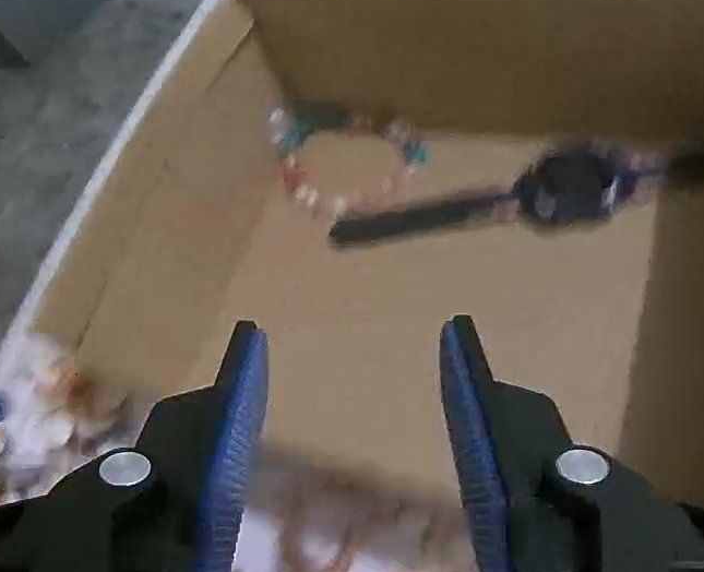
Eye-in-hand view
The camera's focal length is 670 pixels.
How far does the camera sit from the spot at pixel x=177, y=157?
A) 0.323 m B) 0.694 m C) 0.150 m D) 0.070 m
A)
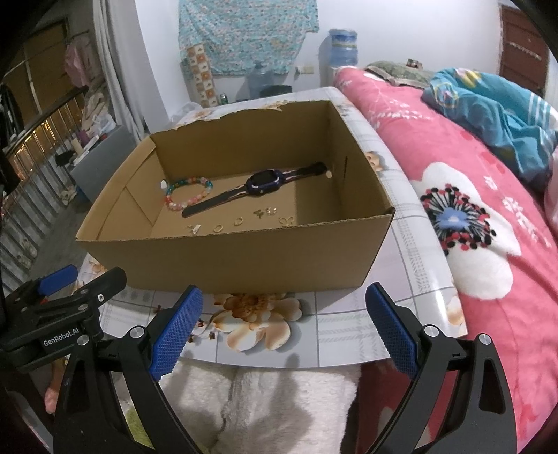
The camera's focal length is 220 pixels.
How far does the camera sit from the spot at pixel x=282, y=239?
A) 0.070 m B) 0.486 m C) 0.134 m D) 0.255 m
C)
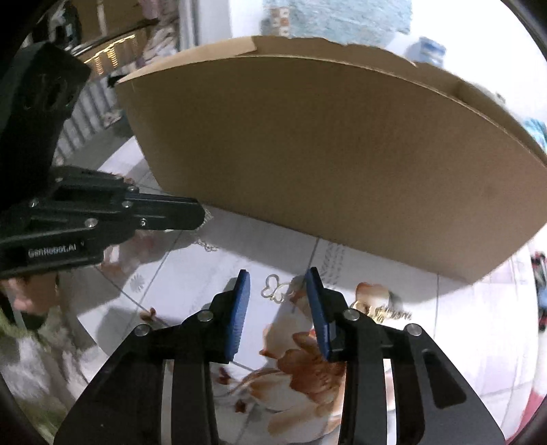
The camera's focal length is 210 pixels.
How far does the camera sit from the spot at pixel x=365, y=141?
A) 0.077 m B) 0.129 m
A)
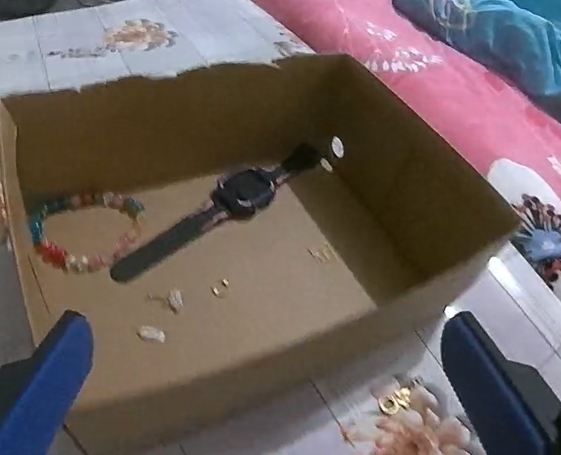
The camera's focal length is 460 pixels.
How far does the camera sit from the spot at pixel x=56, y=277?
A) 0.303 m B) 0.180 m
A)
